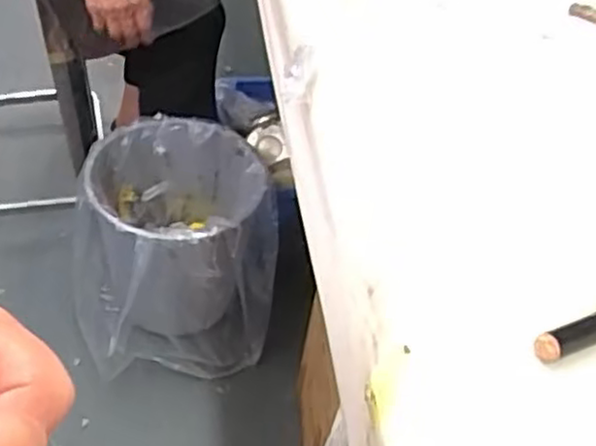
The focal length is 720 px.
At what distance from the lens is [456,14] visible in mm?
480

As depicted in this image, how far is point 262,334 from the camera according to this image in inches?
46.14

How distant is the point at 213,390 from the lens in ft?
3.752

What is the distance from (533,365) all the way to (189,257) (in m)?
0.780

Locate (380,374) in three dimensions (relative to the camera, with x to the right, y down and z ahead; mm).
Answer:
(29, 56, 270)

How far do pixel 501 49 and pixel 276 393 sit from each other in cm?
81.8

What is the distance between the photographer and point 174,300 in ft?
3.436

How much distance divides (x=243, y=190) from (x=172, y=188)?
0.165 meters

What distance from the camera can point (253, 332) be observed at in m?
1.174

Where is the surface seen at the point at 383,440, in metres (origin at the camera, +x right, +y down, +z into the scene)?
(0.028, 0.076, 0.255)

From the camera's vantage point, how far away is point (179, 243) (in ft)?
3.233

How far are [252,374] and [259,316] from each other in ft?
0.330

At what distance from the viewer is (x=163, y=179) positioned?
1206 millimetres

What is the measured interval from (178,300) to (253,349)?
0.649 feet

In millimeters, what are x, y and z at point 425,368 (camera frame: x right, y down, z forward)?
(43, 52, 262)

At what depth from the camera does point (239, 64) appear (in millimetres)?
1728

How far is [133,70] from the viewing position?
131.7 cm
